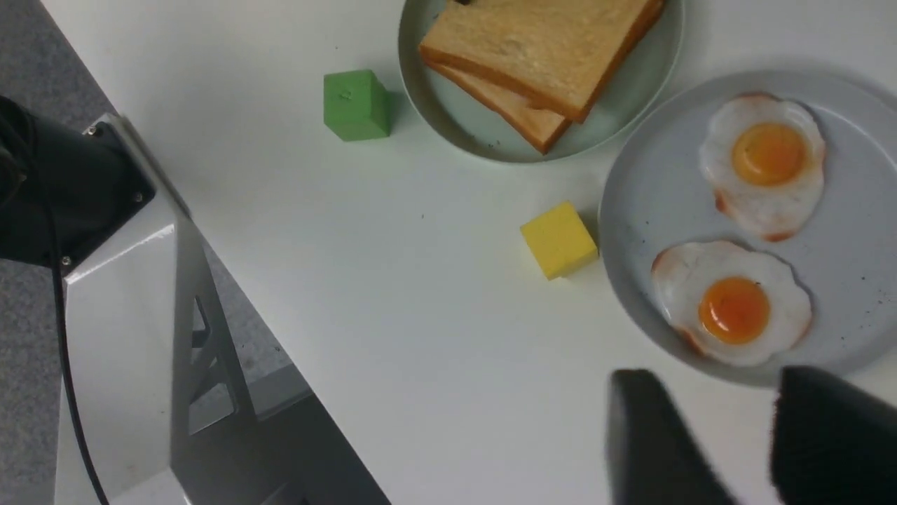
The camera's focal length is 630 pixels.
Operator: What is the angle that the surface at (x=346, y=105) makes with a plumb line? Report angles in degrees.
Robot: About 87 degrees.
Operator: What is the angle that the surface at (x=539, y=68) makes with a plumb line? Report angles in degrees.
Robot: About 79 degrees.
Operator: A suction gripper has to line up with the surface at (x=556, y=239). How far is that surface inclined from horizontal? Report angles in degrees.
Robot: About 1 degree.
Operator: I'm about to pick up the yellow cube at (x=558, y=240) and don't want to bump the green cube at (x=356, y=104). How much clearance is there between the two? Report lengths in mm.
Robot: About 125 millimeters.
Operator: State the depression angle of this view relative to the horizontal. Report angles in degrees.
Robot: About 72 degrees.
